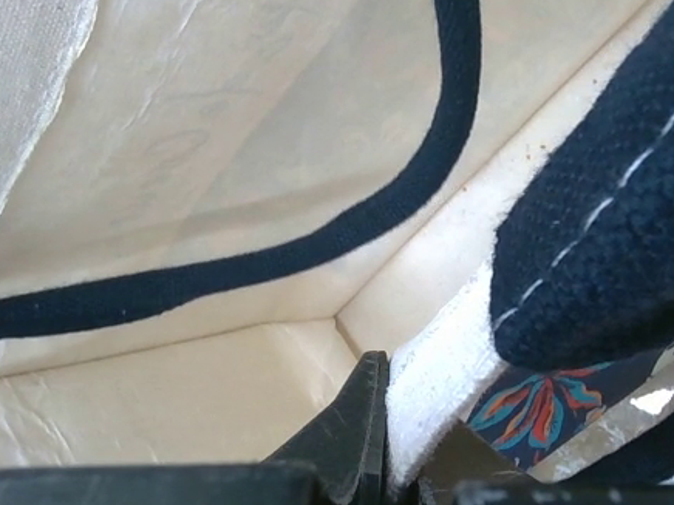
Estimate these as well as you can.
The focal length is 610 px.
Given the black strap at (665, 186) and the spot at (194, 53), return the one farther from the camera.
Given the black strap at (665, 186) and the spot at (194, 53), the farther one from the lens is the spot at (194, 53).
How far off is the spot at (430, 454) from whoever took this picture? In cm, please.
The range from the camera to the spot at (430, 454) is 7.8 cm.
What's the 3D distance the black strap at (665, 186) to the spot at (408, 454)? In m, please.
distance from the black strap at (665, 186) to the spot at (408, 454) is roughly 0.046 m
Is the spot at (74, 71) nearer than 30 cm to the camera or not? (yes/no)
yes
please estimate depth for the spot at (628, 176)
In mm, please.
Seen from the camera, the spot at (628, 176) lies at a depth of 59 mm.
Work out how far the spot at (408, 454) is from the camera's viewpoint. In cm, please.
Measured from the camera, the spot at (408, 454) is 7.8 cm away.
